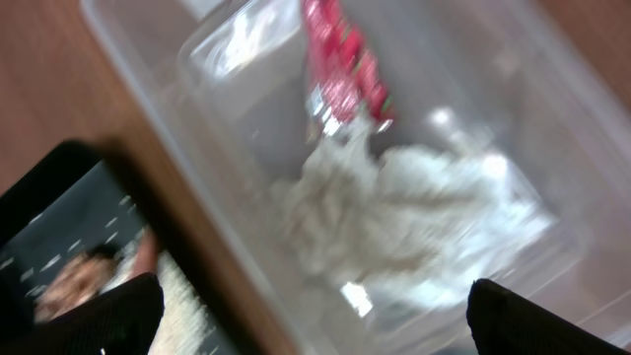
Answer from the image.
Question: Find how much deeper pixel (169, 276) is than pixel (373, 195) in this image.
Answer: around 0.051 m

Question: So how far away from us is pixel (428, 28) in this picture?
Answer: around 0.256 m

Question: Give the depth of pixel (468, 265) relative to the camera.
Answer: around 0.214 m

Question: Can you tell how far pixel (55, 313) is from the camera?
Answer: around 0.276 m

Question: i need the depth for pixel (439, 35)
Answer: around 0.254 m

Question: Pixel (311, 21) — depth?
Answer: around 0.239 m

